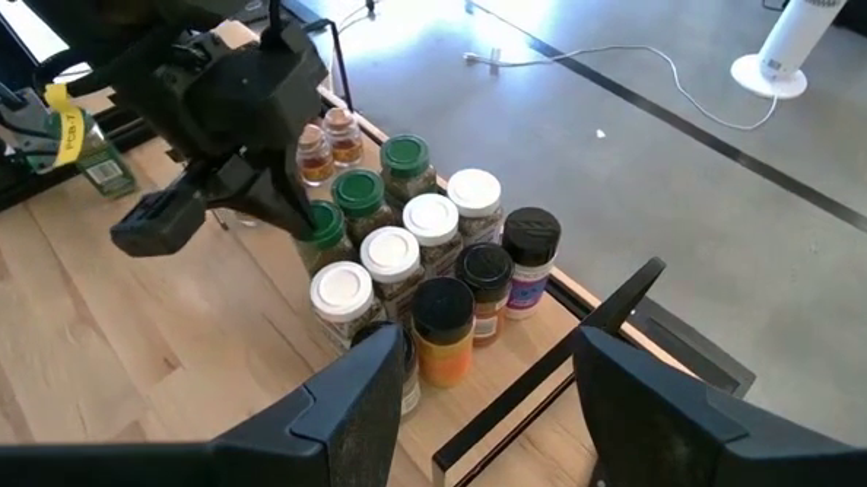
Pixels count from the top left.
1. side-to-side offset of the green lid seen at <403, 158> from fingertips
4.9 centimeters to the left
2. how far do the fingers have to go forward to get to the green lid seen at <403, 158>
32.4 centimeters
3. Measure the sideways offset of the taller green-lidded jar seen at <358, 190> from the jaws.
8.5 centimeters to the left
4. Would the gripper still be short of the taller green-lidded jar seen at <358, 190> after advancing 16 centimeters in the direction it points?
Yep
